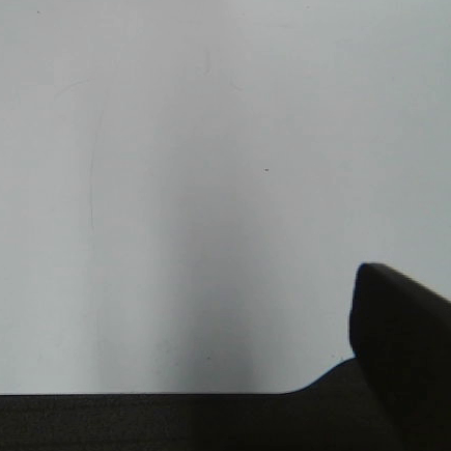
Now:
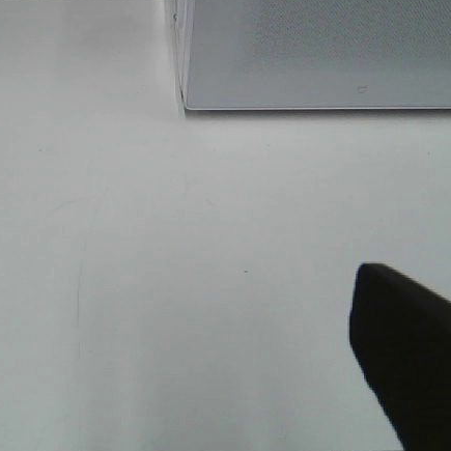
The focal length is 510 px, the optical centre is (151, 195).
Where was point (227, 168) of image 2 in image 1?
[254, 42]
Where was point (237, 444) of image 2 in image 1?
[244, 349]
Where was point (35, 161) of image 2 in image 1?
[31, 30]
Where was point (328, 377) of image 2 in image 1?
[337, 288]
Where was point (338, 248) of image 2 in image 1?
[368, 147]
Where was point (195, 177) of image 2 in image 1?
[216, 55]
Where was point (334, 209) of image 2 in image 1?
[371, 99]
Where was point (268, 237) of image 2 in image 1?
[292, 134]
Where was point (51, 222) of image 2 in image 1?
[55, 112]
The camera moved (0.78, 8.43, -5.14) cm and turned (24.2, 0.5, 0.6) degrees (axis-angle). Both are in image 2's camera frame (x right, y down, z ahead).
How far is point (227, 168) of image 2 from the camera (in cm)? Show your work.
Same point in image 1: (254, 42)
Lens distortion: small
With the camera's turn undone = (254, 42) rotated by (-24.2, -0.5, -0.6) degrees = (245, 261)
Parallax in y = 261 - 168 = 93 px
Pixels from centre = 261 - 195 = 66 px
Depth = (focal length · move down - pixels from centre · move ahead) / parallax = (510 · 8.43 - 66 · (-5.14)) / 93 = (4299.3 - (-339.24)) / 93 = 4638.54 / 93 = 49.9 cm
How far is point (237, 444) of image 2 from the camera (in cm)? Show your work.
Same point in image 1: (244, 349)
Lens distortion: small
With the camera's turn undone = (244, 349) rotated by (-24.2, -0.5, -0.6) degrees = (267, 636)
Parallax in y = 636 - 444 = 192 px
Pixels from centre = 636 - 195 = 441 px
Depth = (focal length · move down - pixels from centre · move ahead) / parallax = (510 · 8.43 - 441 · (-5.14)) / 192 = (4299.3 - (-2266.74)) / 192 = 6566.04 / 192 = 34.2 cm
